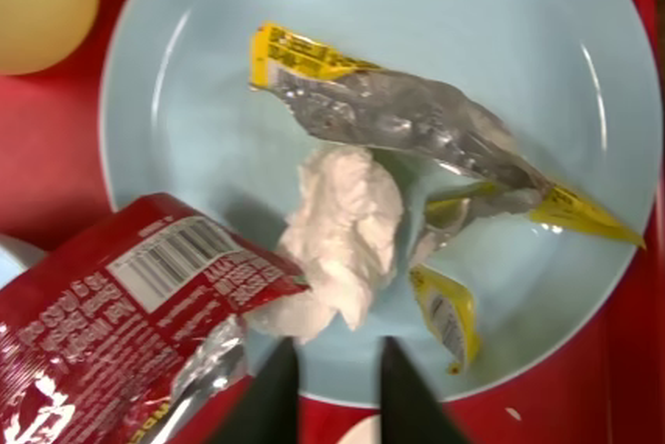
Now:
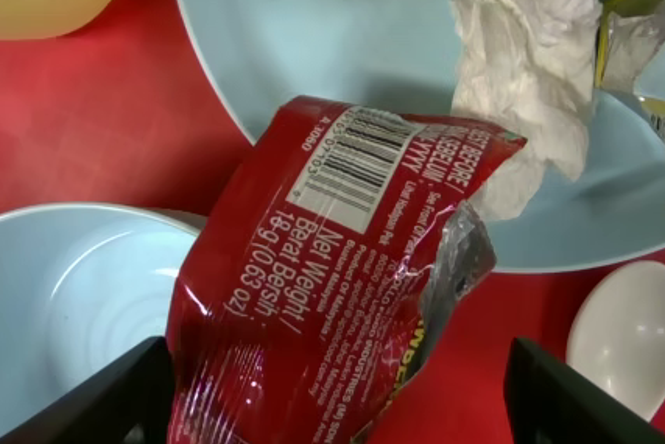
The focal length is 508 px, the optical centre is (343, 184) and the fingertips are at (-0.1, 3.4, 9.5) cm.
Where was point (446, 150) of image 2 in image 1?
[241, 273]
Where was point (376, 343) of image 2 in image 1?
[123, 402]
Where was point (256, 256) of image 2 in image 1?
[62, 301]
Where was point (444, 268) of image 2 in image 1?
[200, 361]
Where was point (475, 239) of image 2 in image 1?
[237, 348]
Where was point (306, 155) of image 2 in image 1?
[139, 239]
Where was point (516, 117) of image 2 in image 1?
[319, 267]
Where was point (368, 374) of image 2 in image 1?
[106, 425]
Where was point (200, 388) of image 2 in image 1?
out of view
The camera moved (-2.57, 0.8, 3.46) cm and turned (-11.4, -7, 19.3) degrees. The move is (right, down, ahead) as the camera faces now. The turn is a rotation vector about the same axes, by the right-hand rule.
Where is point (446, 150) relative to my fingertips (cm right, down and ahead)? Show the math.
In image 1: (241, 273)
Lens distortion: small
Without the rotation = (241, 273) rotated by (11.4, 7, -19.3) degrees = (322, 190)
Parallax in x = 322 - 446 = -124 px
Pixels from centre = 322 - 343 = -21 px
Depth = (focal length * move right - pixels from centre * move ahead) / parallax = (508 * (-2.57) - (-21) * 3.46) / (-124) = (-1305.56 - (-72.66)) / (-124) = -1232.9 / (-124) = 9.9 cm
Right of the camera = (x - centre x) * depth / focal length = (446 - 343) * 9.9 / 508 = 2.0 cm
Down from the camera = (y - centre y) * depth / focal length = (150 - 184) * 9.9 / 508 = -0.7 cm
Offset = (right, down, depth) - fingertips = (2.0, -0.7, 9.9) - (-0.1, 3.4, 9.5) = (2.1, -4.1, 0.4) cm
Between the fingers? no
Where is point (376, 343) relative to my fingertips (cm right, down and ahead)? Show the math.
In image 1: (123, 402)
Lens distortion: small
Without the rotation = (123, 402) rotated by (11.4, 7, -19.3) degrees = (263, 330)
Parallax in x = 263 - 376 = -113 px
Pixels from centre = 263 - 343 = -80 px
Depth = (focal length * move right - pixels from centre * move ahead) / parallax = (508 * (-2.57) - (-80) * 3.46) / (-113) = (-1305.56 - (-276.8)) / (-113) = -1028.76 / (-113) = 9.1 cm
Right of the camera = (x - centre x) * depth / focal length = (376 - 343) * 9.1 / 508 = 0.6 cm
Down from the camera = (y - centre y) * depth / focal length = (343 - 184) * 9.1 / 508 = 2.8 cm
Offset = (right, down, depth) - fingertips = (0.6, 2.8, 9.1) - (-0.1, 3.4, 9.5) = (0.7, -0.6, -0.4) cm
Between the fingers? yes
